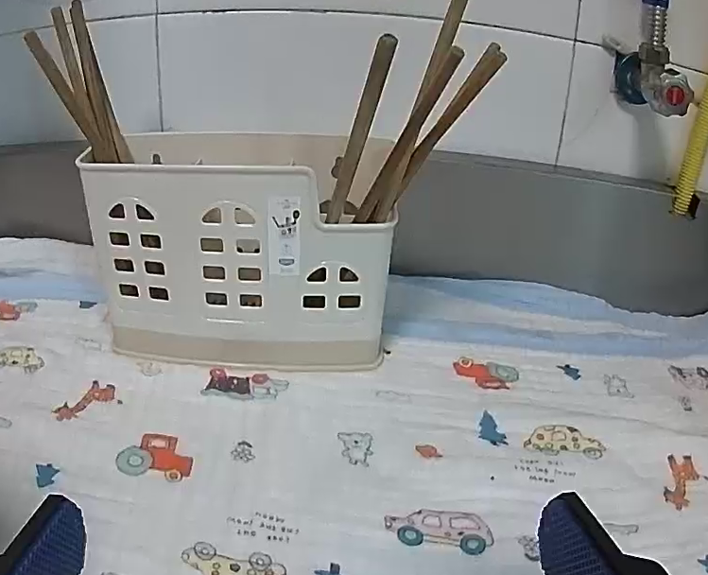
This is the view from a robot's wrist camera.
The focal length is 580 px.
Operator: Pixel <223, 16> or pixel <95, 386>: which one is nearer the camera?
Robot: Pixel <95, 386>
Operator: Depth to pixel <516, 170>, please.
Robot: 0.449 metres
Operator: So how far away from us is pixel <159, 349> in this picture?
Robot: 0.384 metres
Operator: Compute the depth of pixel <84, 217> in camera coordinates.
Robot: 0.471 metres
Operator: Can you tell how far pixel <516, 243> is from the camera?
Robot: 0.476 metres
